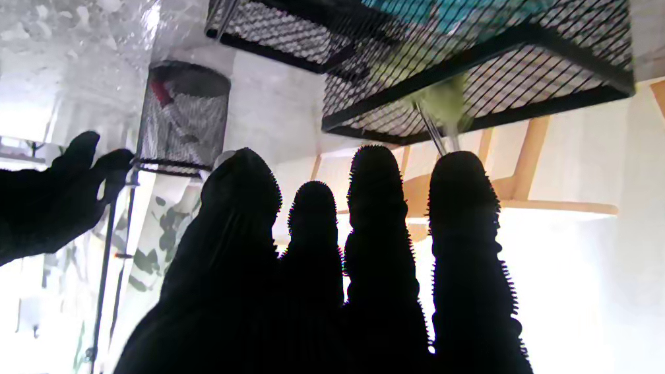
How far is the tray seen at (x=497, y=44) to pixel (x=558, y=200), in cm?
28.1 cm
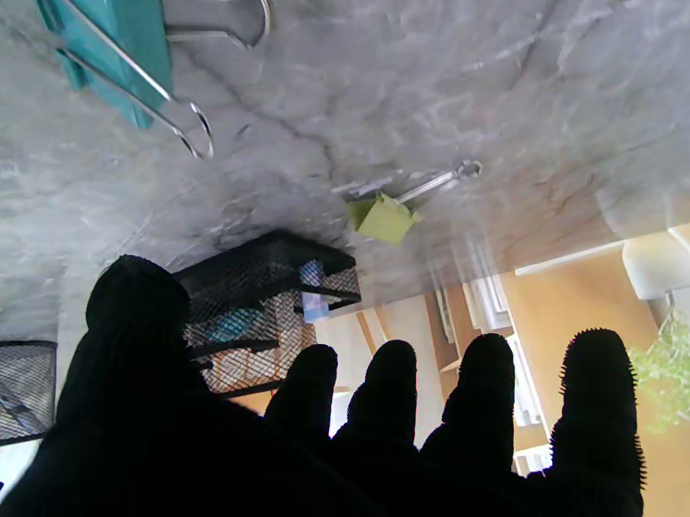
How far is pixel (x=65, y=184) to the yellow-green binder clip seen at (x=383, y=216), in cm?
16.2 cm
